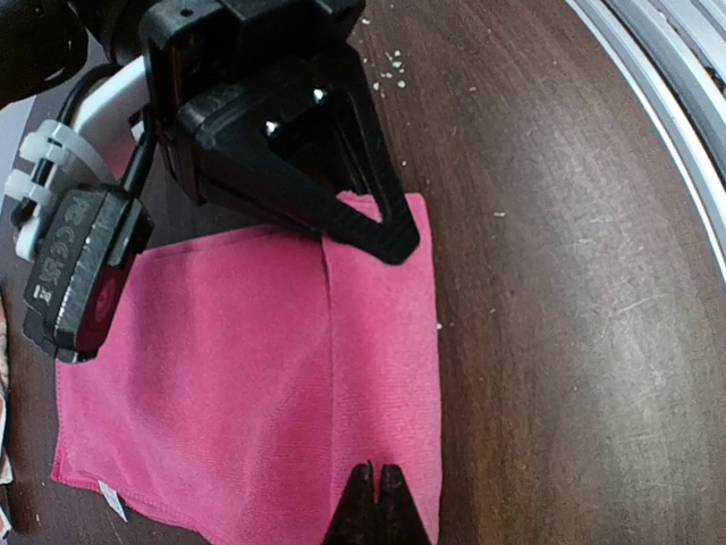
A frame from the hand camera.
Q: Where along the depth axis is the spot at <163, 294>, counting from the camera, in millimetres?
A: 176 millimetres
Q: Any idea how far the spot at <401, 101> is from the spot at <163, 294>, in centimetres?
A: 15.2 centimetres
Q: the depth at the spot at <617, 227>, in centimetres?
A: 12.6 centimetres
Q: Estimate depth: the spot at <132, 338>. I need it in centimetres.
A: 17.6 centimetres
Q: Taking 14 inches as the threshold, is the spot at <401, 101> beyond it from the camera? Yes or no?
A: no
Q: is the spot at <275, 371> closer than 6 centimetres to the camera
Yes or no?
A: no
